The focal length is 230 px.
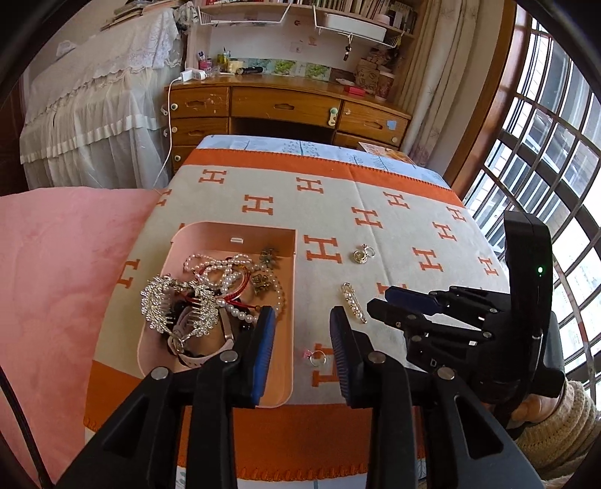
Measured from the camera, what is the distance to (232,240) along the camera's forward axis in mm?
254

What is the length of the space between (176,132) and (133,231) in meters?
0.780

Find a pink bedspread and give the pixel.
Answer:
(56,282)

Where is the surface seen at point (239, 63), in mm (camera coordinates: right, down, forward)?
(-346, -1124, 968)

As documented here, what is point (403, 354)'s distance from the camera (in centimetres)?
22.1

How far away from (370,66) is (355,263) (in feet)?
4.497

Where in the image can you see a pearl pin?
[354, 302]

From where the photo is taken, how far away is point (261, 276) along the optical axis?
0.241 metres

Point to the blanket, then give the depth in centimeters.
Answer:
(376, 226), 35.2 centimeters

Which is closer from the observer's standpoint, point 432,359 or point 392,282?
point 432,359

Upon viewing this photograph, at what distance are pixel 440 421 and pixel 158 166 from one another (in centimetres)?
138.8

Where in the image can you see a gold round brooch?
(360,257)

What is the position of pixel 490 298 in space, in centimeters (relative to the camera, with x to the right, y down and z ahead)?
(17.0, 3.8, 15.1)

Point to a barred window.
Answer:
[545,151]

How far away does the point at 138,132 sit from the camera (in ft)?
2.629

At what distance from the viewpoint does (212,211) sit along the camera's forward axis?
31.8 centimetres

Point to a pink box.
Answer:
[287, 376]

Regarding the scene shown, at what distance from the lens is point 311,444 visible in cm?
15.4

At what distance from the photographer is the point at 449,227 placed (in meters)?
0.395

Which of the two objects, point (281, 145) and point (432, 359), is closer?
point (432, 359)

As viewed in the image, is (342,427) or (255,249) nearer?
(342,427)

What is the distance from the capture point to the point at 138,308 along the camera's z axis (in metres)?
0.206

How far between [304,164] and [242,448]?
46.7 centimetres
